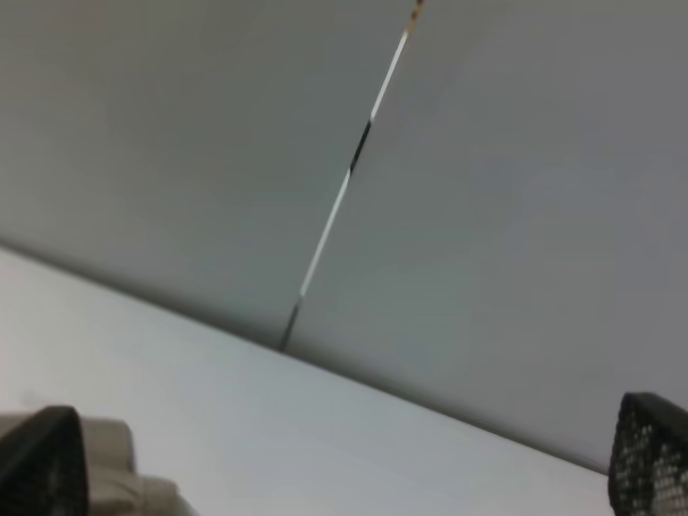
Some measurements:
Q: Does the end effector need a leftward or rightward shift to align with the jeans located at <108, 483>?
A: The side of the gripper that the jeans located at <108, 483> is on is the left.
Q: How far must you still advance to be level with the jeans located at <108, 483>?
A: The axial distance from the jaws to the jeans located at <108, 483> is 25.9 cm.
